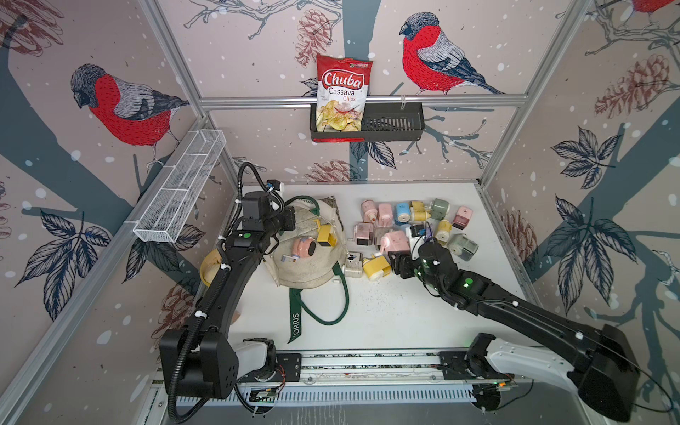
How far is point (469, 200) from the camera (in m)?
1.182
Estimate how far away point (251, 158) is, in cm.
117.7
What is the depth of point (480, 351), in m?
0.644
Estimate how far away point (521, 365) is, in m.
0.556
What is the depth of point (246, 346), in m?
0.581
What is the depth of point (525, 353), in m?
0.566
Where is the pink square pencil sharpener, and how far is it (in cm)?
(463, 216), 102.4 cm
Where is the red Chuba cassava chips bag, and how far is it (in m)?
(340, 107), 0.878 m
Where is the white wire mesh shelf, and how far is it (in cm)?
(188, 172), 84.1 cm
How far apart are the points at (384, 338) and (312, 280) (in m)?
0.307
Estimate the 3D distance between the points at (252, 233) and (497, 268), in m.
0.859
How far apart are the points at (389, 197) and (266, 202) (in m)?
0.691
